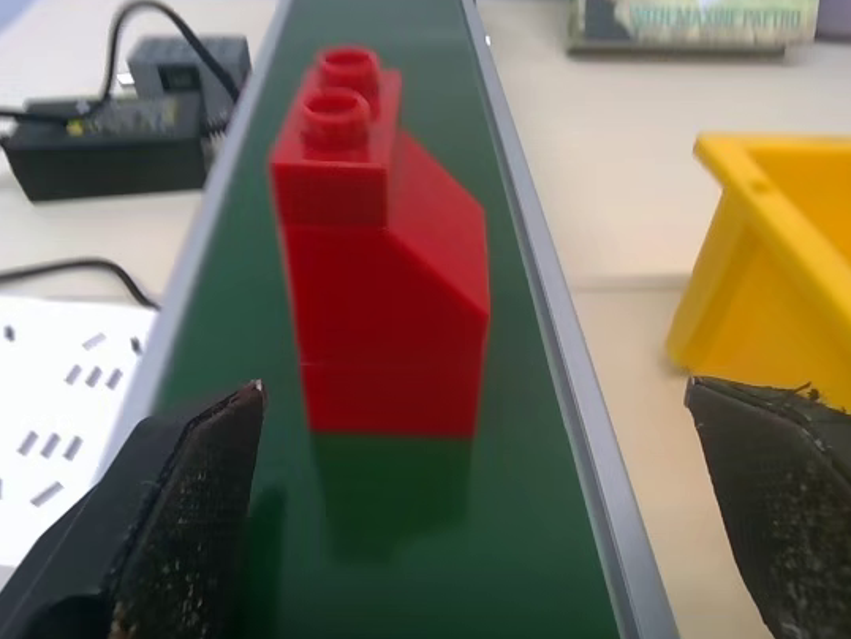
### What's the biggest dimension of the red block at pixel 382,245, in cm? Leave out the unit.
6.7

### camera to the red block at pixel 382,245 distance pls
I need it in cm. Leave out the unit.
9.1

